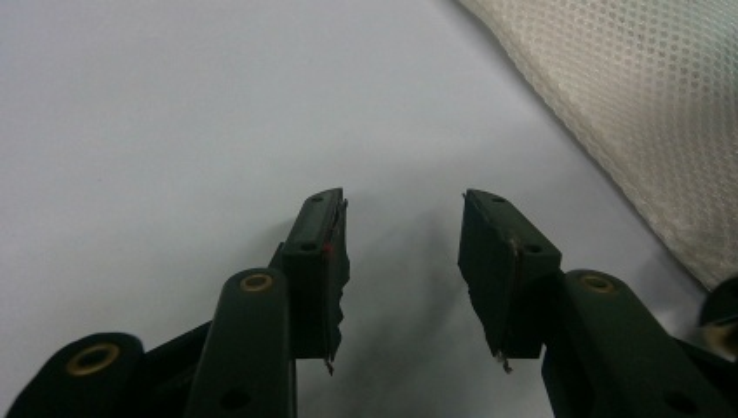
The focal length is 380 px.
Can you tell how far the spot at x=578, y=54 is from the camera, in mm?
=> 152 mm
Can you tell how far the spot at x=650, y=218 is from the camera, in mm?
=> 126 mm
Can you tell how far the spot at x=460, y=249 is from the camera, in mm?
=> 109 mm
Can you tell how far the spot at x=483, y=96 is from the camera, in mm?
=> 150 mm
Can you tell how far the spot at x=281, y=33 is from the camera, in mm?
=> 164 mm
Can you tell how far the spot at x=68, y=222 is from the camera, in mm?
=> 122 mm
